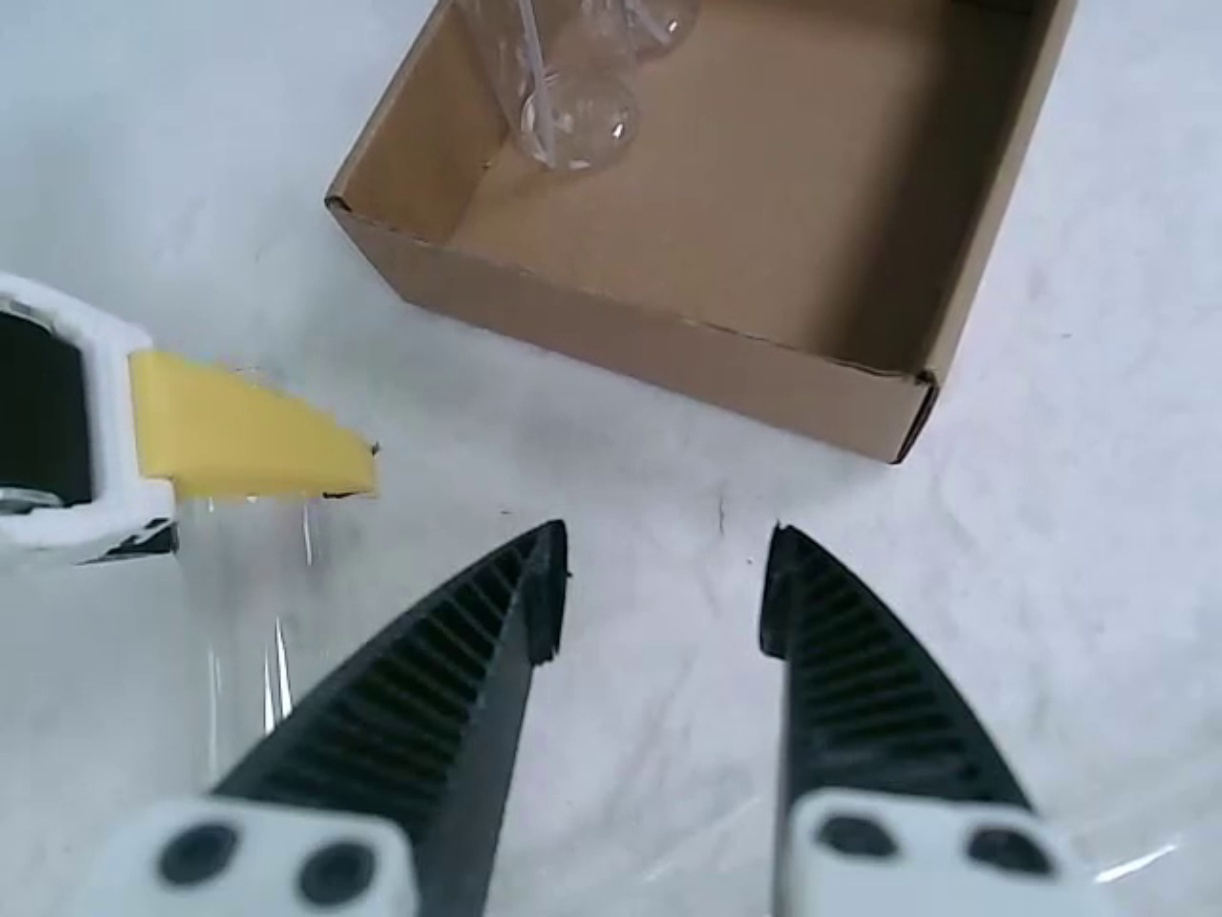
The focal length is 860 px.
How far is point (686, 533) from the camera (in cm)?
23.0
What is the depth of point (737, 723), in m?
0.21
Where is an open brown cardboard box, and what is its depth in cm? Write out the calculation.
Position in the image: (650, 344)
Edges: (415, 42), (994, 237)
Apparent size = √((994 - 415)² + (237 - 42)²) = 611 px
Physical size ≈ 15.8 cm
Distance from the camera = focal length × physical size / apparent size = 860 × 15.8 / 611 = 22.2 cm
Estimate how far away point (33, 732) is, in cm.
23.0
